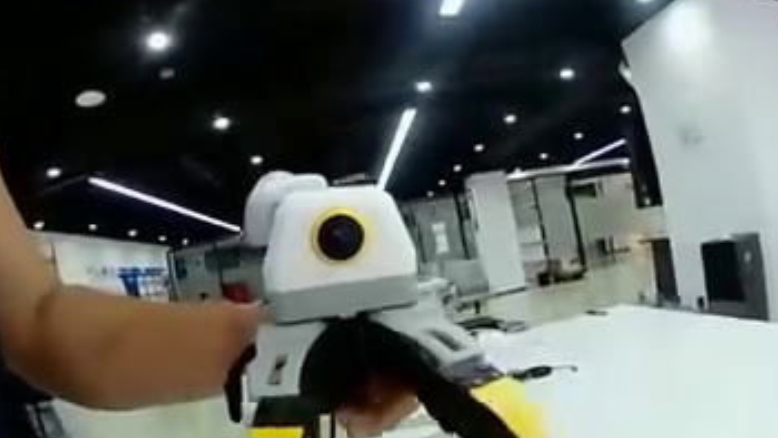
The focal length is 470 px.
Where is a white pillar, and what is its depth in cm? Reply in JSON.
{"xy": [490, 198], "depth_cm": 564.2}
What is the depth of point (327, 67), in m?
3.358
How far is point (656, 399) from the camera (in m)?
0.860
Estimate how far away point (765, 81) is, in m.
2.273
